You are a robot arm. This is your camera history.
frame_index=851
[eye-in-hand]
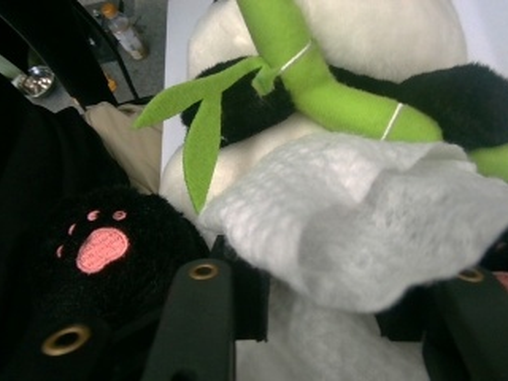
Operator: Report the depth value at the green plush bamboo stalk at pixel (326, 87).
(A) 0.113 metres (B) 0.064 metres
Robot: A
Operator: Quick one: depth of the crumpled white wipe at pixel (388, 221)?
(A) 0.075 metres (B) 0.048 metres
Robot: A
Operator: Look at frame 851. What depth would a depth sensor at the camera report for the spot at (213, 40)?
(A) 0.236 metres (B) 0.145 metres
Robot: B
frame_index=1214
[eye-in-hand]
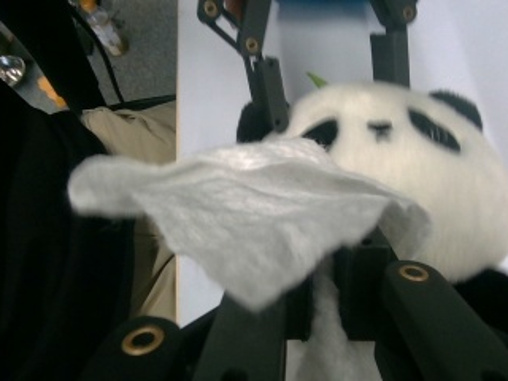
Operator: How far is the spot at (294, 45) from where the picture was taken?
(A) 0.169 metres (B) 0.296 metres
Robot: B
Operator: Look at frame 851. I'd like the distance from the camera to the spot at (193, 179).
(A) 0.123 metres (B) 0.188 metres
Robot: A
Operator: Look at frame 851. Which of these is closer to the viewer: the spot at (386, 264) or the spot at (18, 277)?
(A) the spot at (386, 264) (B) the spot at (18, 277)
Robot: A
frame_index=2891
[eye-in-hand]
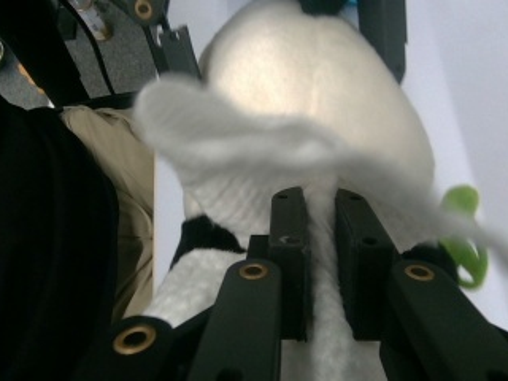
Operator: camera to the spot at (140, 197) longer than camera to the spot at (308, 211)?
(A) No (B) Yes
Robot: B
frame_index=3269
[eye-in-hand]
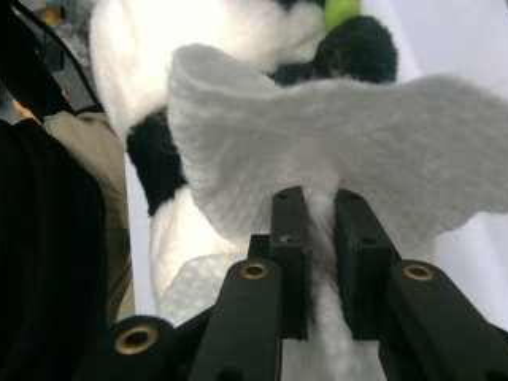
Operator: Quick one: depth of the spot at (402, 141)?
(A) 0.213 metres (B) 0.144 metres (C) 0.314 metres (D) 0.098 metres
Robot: D
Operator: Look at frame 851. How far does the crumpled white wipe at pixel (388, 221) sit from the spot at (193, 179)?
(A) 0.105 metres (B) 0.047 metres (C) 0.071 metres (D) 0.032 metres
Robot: C
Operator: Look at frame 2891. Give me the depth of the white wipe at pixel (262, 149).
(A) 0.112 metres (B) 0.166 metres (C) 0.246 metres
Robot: A
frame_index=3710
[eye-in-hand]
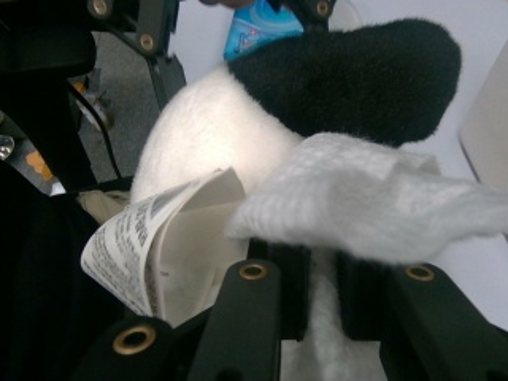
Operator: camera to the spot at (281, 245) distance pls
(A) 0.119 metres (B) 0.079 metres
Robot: B
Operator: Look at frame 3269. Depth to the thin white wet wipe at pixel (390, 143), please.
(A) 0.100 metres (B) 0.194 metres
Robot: A
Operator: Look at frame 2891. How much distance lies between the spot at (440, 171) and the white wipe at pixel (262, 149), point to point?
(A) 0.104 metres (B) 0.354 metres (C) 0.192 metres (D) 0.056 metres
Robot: C
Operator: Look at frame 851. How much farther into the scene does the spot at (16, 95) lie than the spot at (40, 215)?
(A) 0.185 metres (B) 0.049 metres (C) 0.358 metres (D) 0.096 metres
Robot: B
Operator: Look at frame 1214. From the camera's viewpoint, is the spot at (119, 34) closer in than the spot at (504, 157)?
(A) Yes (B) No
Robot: B
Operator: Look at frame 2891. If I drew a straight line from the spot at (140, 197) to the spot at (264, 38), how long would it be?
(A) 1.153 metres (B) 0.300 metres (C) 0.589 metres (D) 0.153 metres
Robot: B
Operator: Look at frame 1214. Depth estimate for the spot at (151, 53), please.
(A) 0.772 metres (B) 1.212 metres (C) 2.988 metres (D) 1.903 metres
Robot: B
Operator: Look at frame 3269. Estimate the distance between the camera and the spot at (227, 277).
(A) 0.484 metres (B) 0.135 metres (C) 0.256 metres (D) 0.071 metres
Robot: D
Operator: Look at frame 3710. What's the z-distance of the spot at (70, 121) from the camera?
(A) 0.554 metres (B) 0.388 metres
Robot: A
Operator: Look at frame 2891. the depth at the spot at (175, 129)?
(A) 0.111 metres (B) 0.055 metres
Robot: A
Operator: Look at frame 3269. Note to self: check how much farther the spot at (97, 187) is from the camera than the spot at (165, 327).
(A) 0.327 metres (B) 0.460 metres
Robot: A
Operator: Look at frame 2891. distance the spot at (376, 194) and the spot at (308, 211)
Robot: 0.027 metres.
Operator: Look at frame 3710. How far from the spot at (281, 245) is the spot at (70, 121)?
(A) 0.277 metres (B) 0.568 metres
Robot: B
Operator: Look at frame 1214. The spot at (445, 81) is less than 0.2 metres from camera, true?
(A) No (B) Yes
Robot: A
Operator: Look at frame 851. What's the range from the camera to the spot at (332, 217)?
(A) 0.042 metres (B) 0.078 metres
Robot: B
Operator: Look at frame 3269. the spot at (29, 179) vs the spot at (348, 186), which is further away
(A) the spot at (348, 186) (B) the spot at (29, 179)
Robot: B
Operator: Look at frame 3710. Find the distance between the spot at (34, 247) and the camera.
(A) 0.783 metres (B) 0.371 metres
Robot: B
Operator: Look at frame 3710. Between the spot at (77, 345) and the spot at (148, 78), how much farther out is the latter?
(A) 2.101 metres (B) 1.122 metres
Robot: B
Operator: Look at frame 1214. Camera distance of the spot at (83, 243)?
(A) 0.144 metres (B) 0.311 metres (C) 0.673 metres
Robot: B
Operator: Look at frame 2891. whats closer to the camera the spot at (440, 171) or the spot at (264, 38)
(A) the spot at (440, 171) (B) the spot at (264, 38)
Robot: B
